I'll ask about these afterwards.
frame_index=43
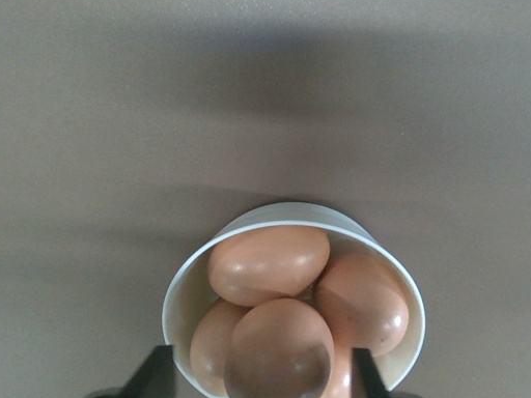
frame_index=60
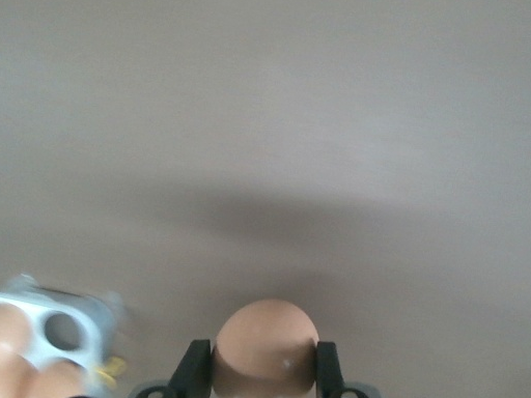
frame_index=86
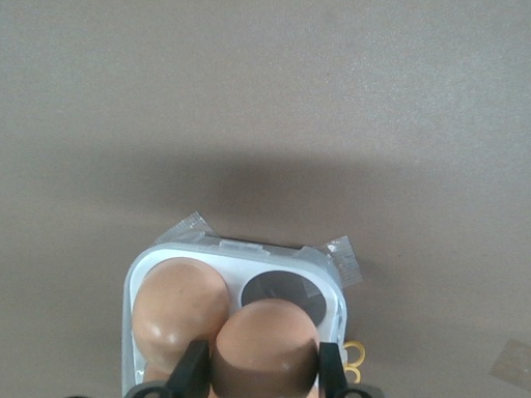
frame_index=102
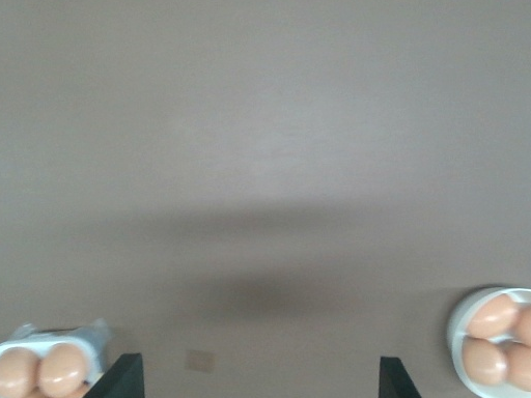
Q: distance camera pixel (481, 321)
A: ~0.377 meters.
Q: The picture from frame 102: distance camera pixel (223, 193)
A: ~0.424 meters.
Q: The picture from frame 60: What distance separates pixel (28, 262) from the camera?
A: ~0.349 meters.
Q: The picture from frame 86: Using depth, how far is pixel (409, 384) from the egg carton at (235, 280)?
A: ~0.113 meters.
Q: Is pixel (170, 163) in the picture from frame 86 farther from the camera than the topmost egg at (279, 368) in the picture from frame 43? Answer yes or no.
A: Yes.
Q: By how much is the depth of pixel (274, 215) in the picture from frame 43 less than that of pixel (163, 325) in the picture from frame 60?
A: 0.161 meters.
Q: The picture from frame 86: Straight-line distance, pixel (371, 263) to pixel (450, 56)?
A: ~0.106 meters.
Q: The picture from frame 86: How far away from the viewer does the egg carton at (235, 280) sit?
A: ~0.183 meters.
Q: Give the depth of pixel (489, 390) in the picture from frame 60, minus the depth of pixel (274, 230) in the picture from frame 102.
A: -0.128 meters.
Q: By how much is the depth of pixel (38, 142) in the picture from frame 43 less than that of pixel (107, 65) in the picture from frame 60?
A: 0.129 meters.
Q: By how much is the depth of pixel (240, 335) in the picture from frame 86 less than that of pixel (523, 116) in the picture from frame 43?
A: 0.029 meters.
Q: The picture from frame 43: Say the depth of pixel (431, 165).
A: ~0.189 meters.
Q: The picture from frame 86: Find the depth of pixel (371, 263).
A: ~0.202 meters.
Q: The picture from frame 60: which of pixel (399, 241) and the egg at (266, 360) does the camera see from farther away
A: Pixel (399, 241).
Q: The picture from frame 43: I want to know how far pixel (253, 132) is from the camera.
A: ~0.190 meters.
